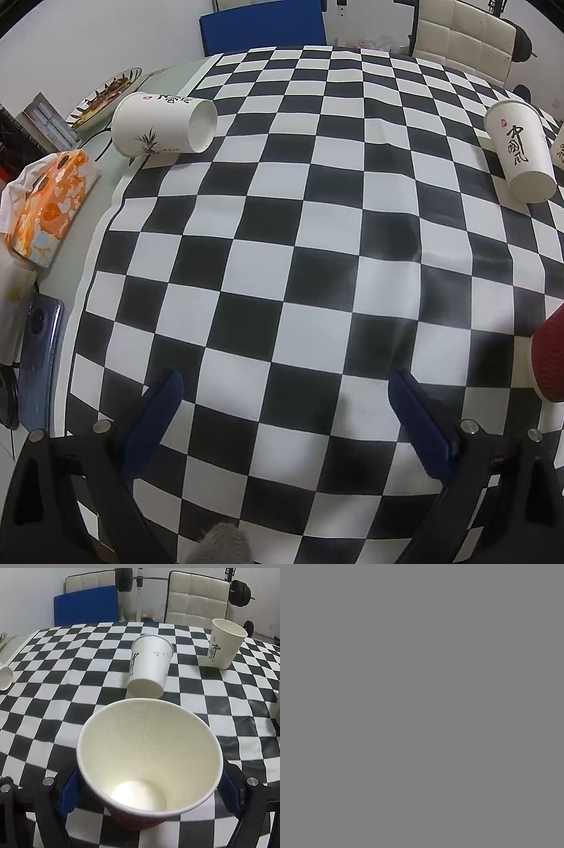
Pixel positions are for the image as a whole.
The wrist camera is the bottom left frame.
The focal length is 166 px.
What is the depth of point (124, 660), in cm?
32.5
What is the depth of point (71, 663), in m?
0.319
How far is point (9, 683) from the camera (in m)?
0.275
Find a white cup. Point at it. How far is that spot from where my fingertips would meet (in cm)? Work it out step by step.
Where the fingertips would meet: pixel (150, 748), depth ≈ 12.9 cm
White cup: pixel (149, 666), depth ≈ 22.9 cm
Forward = object depth - fingertip depth = 22.9 - 12.9 = 10.0 cm
Right of the fingertips ≈ -0.1 cm
Down from the fingertips ≈ -8.8 cm
Distance = √(forward² + right² + down²) = √(10.0² + (-0.1)² + (-8.8)²) = 13.3 cm
